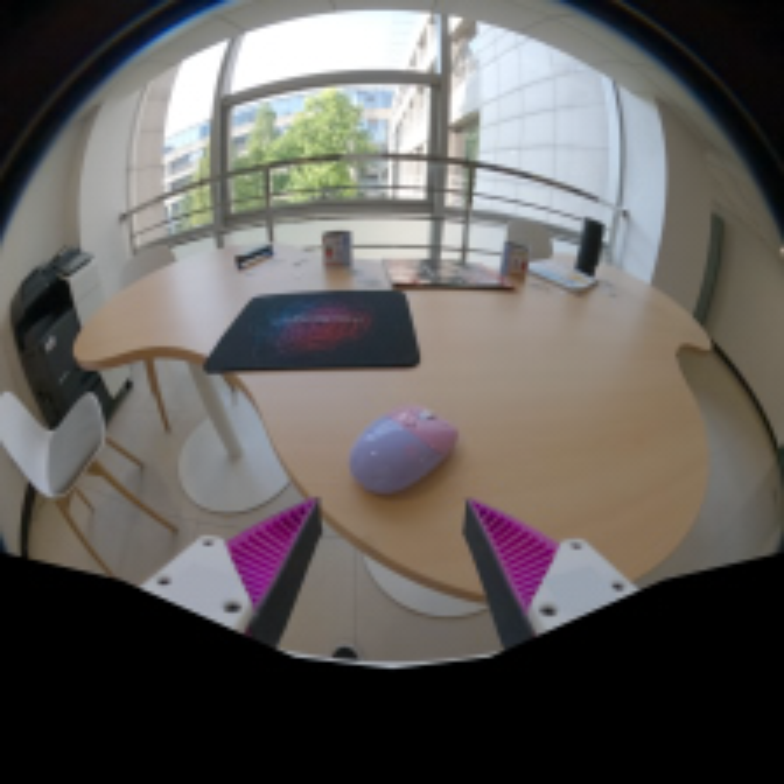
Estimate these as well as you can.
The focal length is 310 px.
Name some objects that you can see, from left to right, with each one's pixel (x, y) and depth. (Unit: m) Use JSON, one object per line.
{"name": "mug", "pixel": [337, 250], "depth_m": 0.649}
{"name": "black mouse pad", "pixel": [344, 327], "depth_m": 0.445}
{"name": "purple computer mouse", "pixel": [404, 446], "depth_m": 0.237}
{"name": "mug", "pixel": [516, 257], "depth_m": 0.653}
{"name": "white chair", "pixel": [526, 232], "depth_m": 1.462}

